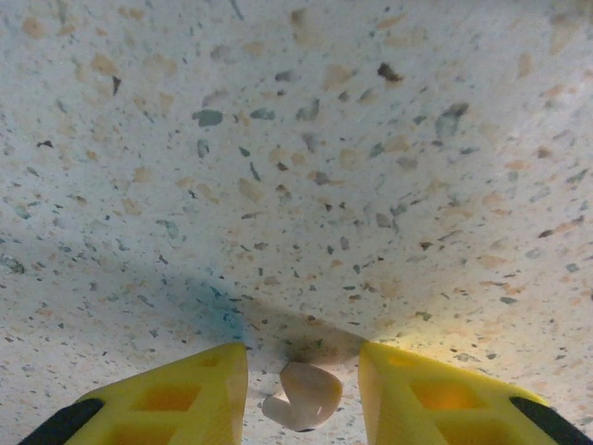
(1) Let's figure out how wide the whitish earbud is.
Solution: 1.5 centimetres
